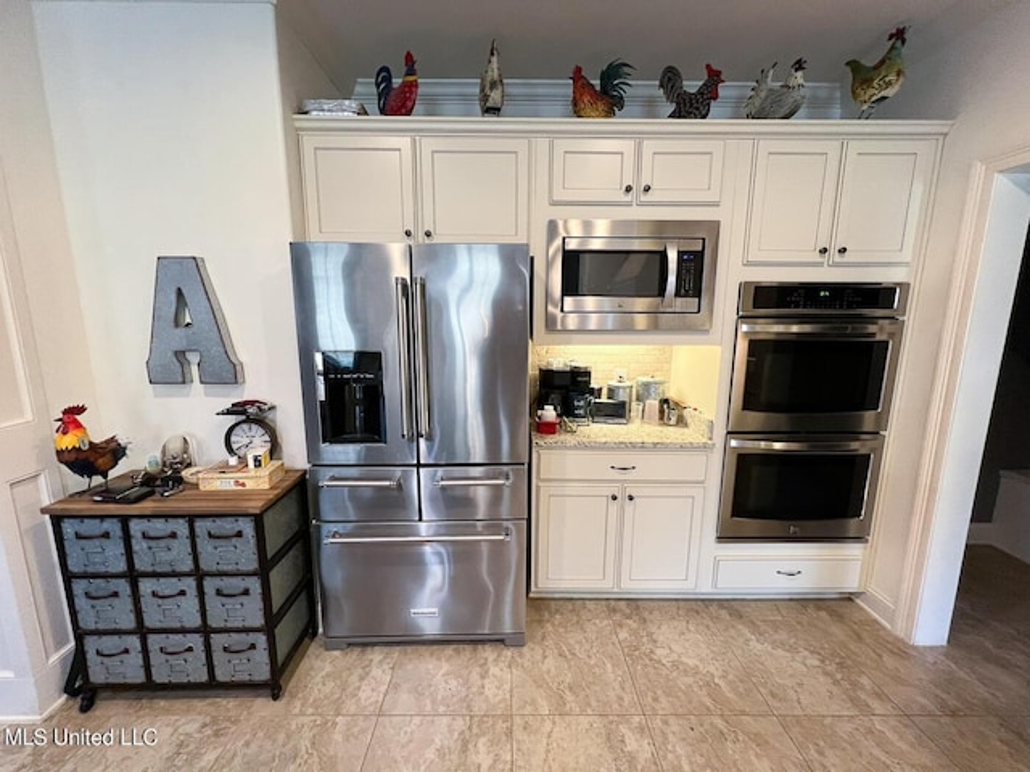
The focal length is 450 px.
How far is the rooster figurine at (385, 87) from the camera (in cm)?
207.8
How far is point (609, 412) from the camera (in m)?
2.523
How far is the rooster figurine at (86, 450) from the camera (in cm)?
169.8
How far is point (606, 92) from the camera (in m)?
2.111
